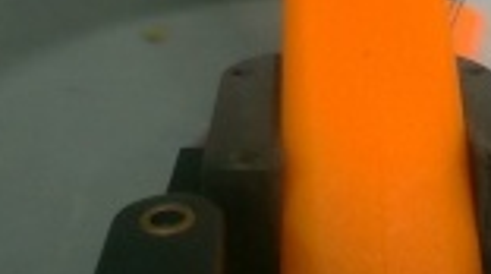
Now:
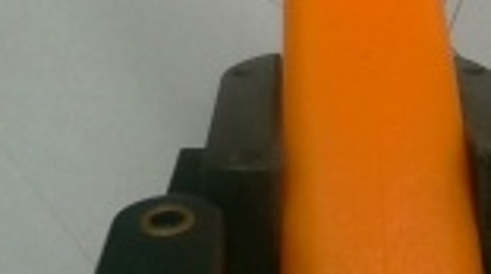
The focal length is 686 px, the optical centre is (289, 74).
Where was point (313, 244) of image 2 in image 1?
moved
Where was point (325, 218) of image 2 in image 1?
moved
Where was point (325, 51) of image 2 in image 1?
moved
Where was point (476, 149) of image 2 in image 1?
on the gripper
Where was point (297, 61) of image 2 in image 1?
moved
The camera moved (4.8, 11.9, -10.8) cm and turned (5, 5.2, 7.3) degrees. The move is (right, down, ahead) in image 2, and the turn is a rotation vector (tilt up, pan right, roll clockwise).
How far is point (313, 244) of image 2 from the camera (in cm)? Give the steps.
In image 1: it moved, so can't triangulate
Estimated depth ≈ 7.9 cm
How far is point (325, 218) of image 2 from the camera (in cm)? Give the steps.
In image 1: it moved, so can't triangulate
Estimated depth ≈ 8.0 cm
